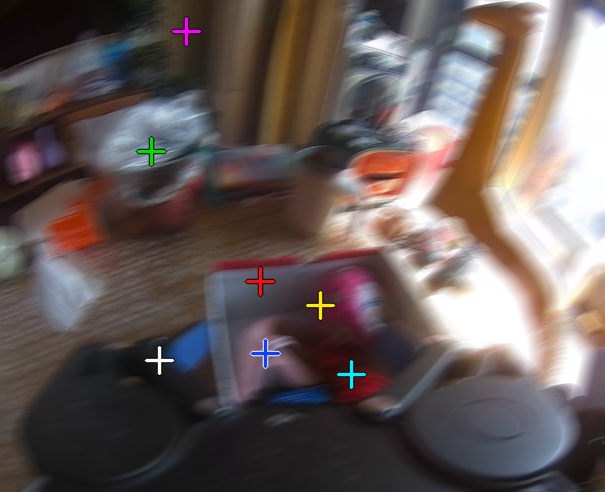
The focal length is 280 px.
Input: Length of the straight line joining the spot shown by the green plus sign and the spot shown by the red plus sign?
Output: Best guess: 22.7 cm.
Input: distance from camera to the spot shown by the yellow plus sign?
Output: About 30.6 cm.
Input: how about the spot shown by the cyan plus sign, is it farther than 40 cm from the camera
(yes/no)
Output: No
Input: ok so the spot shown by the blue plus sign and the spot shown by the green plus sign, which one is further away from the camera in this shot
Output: The spot shown by the green plus sign is further away.
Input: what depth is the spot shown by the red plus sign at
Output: Maybe 30.3 cm.
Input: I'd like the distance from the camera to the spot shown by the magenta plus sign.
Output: Approximately 111.8 cm.
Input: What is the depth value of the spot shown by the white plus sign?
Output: The camera is 7.8 cm from the spot shown by the white plus sign.
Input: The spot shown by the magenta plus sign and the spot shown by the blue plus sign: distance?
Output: Close to 172.8 cm.
